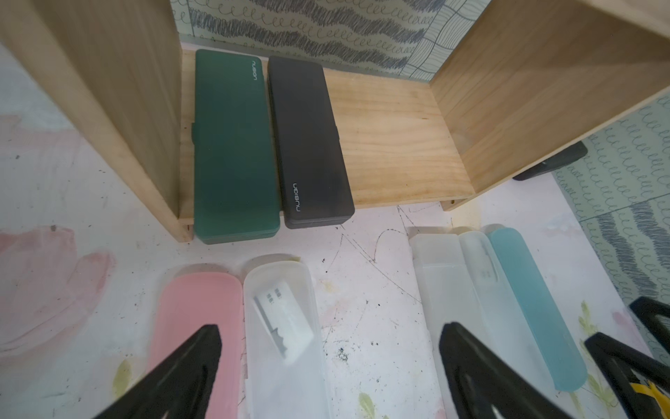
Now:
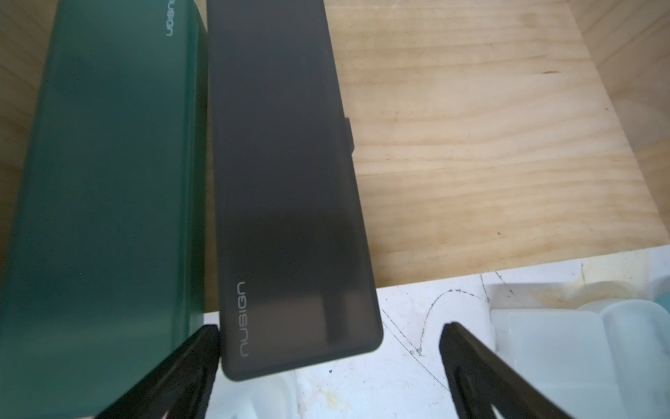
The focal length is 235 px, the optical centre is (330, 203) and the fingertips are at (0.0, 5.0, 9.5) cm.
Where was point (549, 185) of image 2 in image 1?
[426, 166]
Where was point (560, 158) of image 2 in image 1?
[430, 155]
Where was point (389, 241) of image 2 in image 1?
[359, 184]
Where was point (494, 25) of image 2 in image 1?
[399, 94]
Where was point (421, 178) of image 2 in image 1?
[371, 158]
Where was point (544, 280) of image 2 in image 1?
[434, 225]
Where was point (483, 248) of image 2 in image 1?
[400, 190]
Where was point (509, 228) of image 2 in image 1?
[410, 182]
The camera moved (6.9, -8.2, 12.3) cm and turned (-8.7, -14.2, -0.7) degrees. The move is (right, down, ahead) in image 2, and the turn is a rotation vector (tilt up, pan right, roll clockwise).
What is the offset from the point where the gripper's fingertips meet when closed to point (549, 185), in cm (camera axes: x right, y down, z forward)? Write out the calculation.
Same point in image 1: (426, 166)
Lens distortion: small
With the camera's turn undone = (426, 166) rotated by (8.7, 14.2, 0.7) degrees = (510, 121)
Disparity in y = 121 - 185 = -64 px
Pixels from centre = 121 - 203 = -82 px
Depth = (focal length × move down - pixels from centre × move ahead) / disparity = (235 × (-8.2) - (-82) × 12.3) / (-64) = (-1927 - (-1008.6)) / (-64) = -918.4 / (-64) = 14.3 cm
Right of the camera = (x - centre x) × depth / focal length = (549 - 330) × 14.3 / 235 = 13.3 cm
Down from the camera = (y - centre y) × depth / focal length = (185 - 203) × 14.3 / 235 = -1.1 cm
From the fingertips = (right, down, depth) - fingertips = (13.3, -1.1, 14.3) - (0.0, 5.0, 9.5) = (13.3, -6.1, 4.8) cm
Would closing now pinch that exact spot? no
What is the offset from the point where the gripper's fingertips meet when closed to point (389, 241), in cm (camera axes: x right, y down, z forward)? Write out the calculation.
Same point in image 1: (359, 184)
Lens distortion: small
With the camera's turn undone = (359, 184) rotated by (8.7, 14.2, 0.7) degrees = (424, 145)
Disparity in y = 145 - 241 = -96 px
Pixels from centre = 145 - 203 = -58 px
Depth = (focal length × move down - pixels from centre × move ahead) / disparity = (235 × (-8.2) - (-58) × 12.3) / (-96) = (-1927 - (-713.4)) / (-96) = -1213.6 / (-96) = 12.6 cm
Right of the camera ≈ 3.2 cm
Down from the camera ≈ 1.9 cm
From the fingertips = (right, down, depth) - fingertips = (3.2, 1.9, 12.6) - (0.0, 5.0, 9.5) = (3.2, -3.1, 3.1) cm
Would closing now pinch that exact spot? no
